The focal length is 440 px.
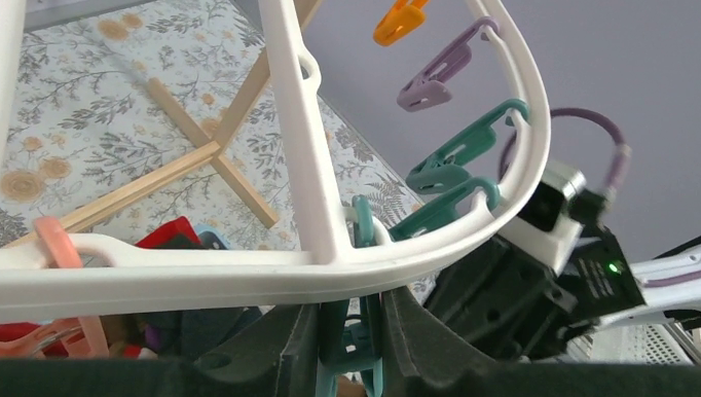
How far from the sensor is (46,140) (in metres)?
0.537

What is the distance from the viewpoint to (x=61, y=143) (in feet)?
1.785

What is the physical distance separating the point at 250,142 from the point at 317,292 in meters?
0.632

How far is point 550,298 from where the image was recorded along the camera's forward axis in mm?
265

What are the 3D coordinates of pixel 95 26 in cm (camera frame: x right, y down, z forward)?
(-37.1, -25.0, 65.3)

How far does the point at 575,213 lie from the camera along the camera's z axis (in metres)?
0.265

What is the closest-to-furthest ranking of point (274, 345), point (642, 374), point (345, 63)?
point (642, 374) < point (274, 345) < point (345, 63)

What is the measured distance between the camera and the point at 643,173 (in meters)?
0.702

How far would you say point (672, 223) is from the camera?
28.20 inches

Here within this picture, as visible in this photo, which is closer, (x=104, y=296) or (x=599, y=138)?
(x=104, y=296)

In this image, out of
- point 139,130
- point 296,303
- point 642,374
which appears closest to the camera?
point 642,374

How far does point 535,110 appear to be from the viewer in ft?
0.555

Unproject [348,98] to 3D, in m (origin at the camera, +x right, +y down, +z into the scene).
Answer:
(-0.003, -0.201, 0.897)

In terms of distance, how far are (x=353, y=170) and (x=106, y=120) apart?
0.400 meters

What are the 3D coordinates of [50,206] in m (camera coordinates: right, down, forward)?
(-0.340, 0.009, 0.503)

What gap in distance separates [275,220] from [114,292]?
0.559 metres

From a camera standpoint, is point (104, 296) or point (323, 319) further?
point (323, 319)

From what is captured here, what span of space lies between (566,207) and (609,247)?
0.271 ft

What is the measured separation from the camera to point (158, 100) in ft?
2.127

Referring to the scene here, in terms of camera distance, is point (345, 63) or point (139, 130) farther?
point (345, 63)

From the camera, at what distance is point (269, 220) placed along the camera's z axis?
25.25 inches

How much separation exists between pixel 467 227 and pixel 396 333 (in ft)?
0.177

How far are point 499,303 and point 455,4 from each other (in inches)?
23.35
